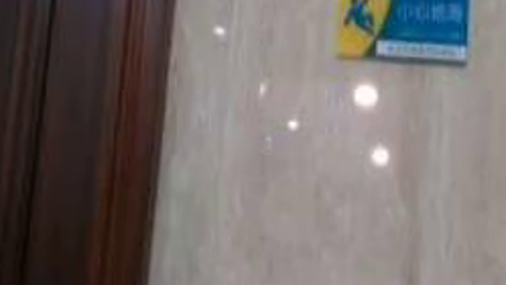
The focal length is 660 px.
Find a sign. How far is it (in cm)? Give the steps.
Position in the image: (395, 15)
Endpoints: (338, 14), (468, 19)
Size in pixels = √((468 − 338)² + (19 − 14)²) = 130 px
Physical size ≈ 12.2 cm
Distance from the camera = focal length × physical size ÷ size in pixels = 660 × 12.2 ÷ 130 = 61.9 cm
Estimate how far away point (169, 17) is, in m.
0.656
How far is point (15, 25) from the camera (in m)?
0.753
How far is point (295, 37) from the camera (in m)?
0.635
